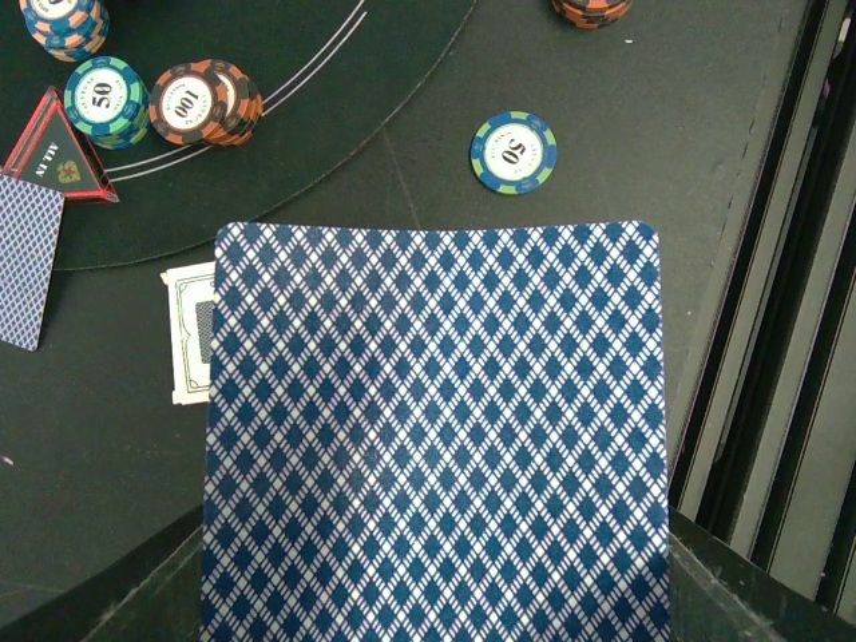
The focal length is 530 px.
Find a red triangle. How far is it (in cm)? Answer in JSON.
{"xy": [58, 159], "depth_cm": 26.9}
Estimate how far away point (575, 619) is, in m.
0.07
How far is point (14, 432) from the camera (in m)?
0.27
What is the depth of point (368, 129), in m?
0.26
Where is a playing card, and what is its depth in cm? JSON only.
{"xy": [31, 207], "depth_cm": 26.6}
